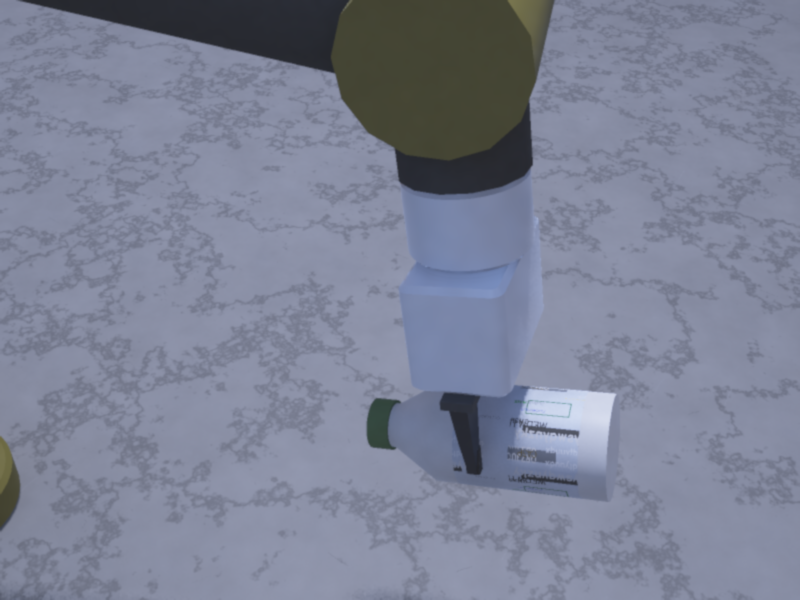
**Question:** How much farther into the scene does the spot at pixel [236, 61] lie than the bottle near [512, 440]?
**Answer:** 81.8 centimetres

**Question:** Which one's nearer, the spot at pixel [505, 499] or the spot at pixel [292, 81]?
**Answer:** the spot at pixel [505, 499]

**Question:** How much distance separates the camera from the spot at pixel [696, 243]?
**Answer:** 101.5 centimetres

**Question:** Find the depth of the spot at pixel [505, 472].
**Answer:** 50.8 centimetres

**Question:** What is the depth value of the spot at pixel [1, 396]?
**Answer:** 80.4 centimetres

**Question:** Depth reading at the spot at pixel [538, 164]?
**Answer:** 113.1 centimetres

